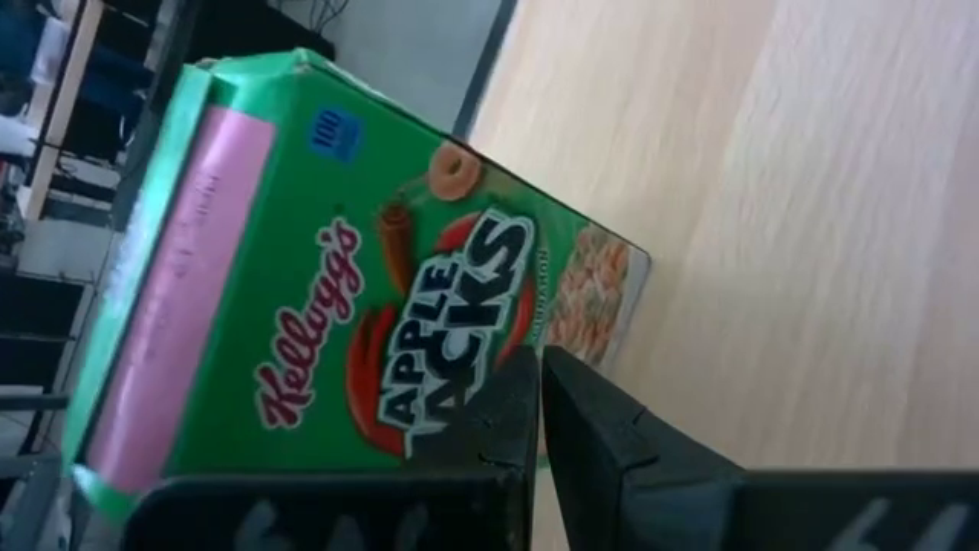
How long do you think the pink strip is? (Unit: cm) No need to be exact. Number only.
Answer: 6
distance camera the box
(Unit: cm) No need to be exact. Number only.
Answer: 9
